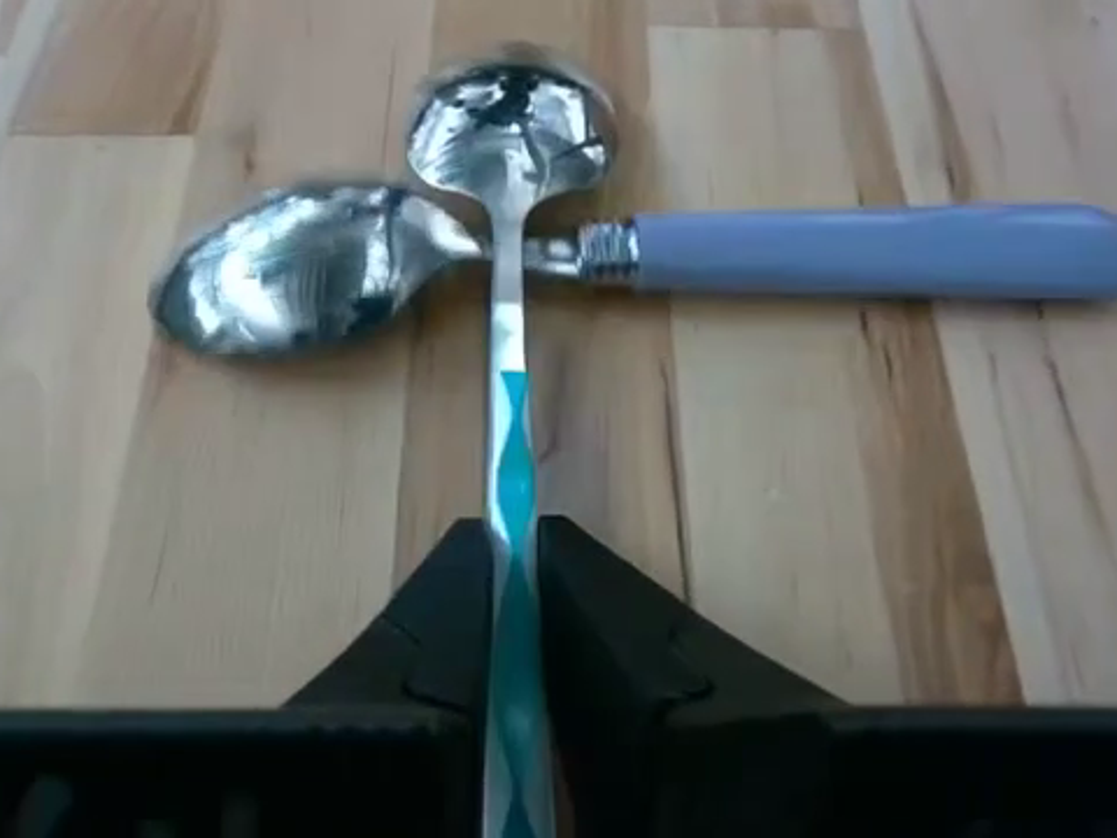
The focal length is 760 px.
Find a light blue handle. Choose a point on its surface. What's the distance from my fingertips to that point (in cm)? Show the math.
Where the fingertips would meet: at (519, 557), depth ≈ 11.0 cm
Light blue handle: at (985, 252), depth ≈ 11.0 cm
Ahead = object depth - fingertip depth = 11.0 - 11.0 = 0.0 cm
Right of the fingertips ≈ 6.9 cm
Down from the fingertips ≈ -4.5 cm
Total distance = sqrt(ahead^2 + right^2 + down^2) = sqrt(0.0^2 + 6.9^2 + (-4.5)^2) = 8.2 cm
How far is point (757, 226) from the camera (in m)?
0.113
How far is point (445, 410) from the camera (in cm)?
11.1
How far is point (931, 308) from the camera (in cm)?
11.5
